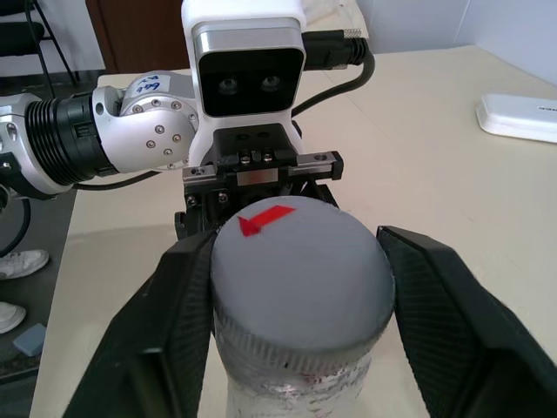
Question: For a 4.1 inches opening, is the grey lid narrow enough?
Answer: Yes

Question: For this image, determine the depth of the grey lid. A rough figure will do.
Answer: ~3 inches

